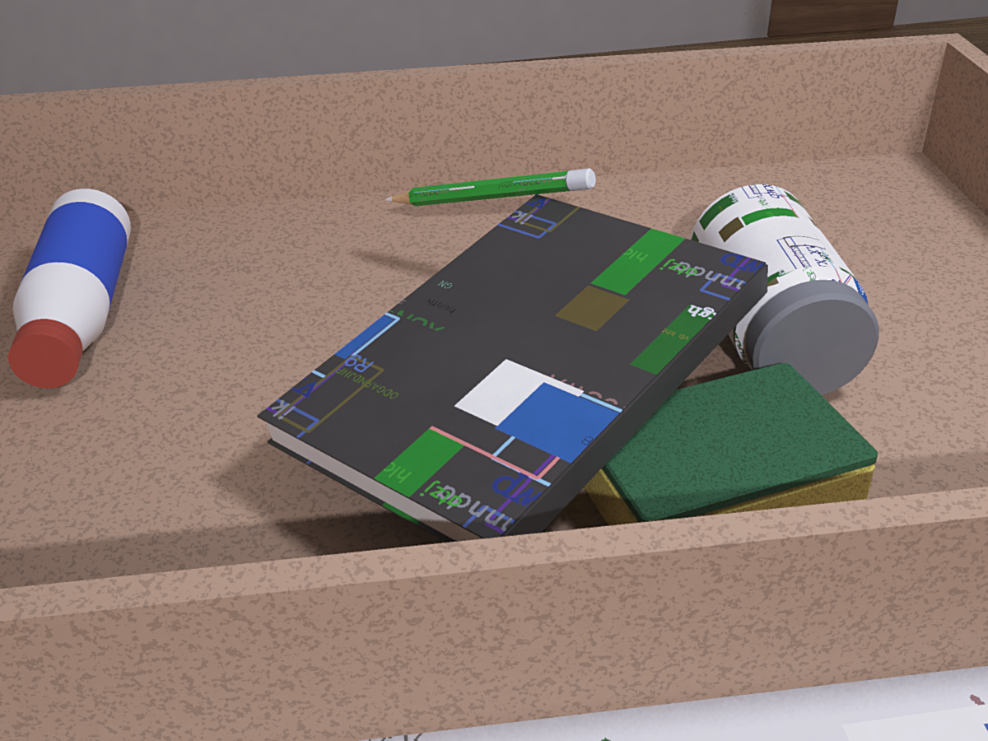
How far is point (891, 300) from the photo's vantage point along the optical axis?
1.878ft

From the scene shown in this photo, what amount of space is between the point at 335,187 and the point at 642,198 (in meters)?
0.186

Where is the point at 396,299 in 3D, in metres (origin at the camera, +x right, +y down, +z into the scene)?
(-0.051, -0.037, 0.582)

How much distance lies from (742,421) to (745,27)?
9.129 feet

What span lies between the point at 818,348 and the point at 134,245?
382mm

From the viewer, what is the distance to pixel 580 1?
286.5 cm

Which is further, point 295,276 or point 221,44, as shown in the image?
point 221,44

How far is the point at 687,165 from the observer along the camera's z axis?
2.281 feet

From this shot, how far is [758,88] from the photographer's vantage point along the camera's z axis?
67.0 centimetres

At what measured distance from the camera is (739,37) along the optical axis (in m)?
3.013

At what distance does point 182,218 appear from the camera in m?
0.657

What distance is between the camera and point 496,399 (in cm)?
43.4

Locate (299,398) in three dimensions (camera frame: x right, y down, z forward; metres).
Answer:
(-0.080, 0.012, 0.453)

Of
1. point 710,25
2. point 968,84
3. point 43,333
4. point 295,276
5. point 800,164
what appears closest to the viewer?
point 43,333

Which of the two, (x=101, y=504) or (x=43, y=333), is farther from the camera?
(x=43, y=333)

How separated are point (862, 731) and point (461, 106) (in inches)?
16.55

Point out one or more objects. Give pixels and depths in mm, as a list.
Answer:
- jar [802, 289]: 476 mm
- bottle [67, 286]: 524 mm

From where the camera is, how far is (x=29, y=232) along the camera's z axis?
64.7 centimetres
